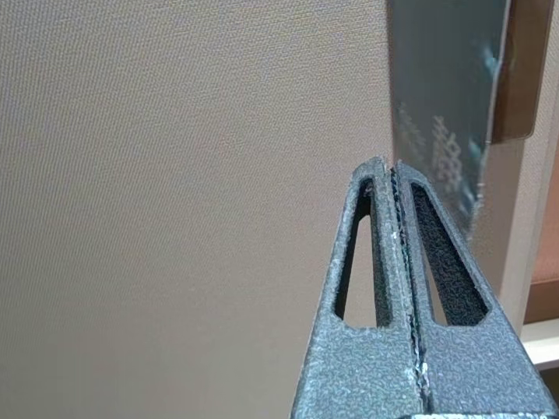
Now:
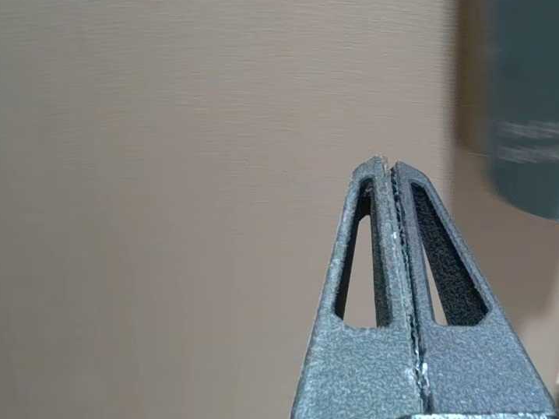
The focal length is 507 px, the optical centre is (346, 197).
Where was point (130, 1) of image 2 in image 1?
[89, 19]
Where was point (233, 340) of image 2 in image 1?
[202, 336]
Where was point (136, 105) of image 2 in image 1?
[98, 116]
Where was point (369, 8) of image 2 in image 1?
[314, 21]
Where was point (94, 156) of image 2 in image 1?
[59, 165]
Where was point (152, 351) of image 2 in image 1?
[124, 350]
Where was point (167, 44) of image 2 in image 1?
[126, 59]
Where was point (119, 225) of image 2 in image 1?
[86, 230]
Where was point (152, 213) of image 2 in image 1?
[118, 217]
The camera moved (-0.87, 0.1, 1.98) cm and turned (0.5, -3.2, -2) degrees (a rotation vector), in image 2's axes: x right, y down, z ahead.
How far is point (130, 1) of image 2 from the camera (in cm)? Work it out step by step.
Same point in image 1: (89, 19)
Lens distortion: small
Corrected for the turn = (89, 19) rotated by (-0.5, 3.2, 2) degrees = (130, 20)
Disparity in y = 20 - 1 = 19 px
Pixels from centre = 20 - 197 = -177 px
Depth = (focal length * move down - pixels from centre * move ahead) / disparity = (507 * 0.1 - (-177) * 1.98) / 19 = (50.7 - (-350.46)) / 19 = 401.16 / 19 = 21.1 cm
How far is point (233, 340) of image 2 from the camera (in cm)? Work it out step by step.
Same point in image 1: (202, 336)
Lens distortion: small
Corrected for the turn = (202, 336) rotated by (-0.5, 3.2, 2) degrees = (227, 334)
Disparity in x = 227 - 233 = -6 px, too small to triangulate
Estimated depth ~ 33.6 cm
